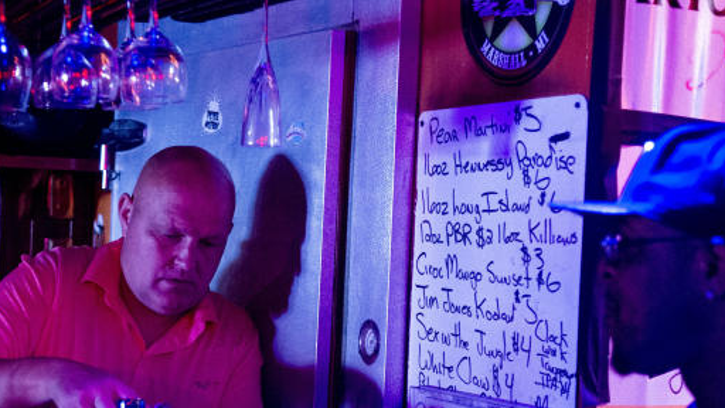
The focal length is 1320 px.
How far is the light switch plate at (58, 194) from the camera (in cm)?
544.1
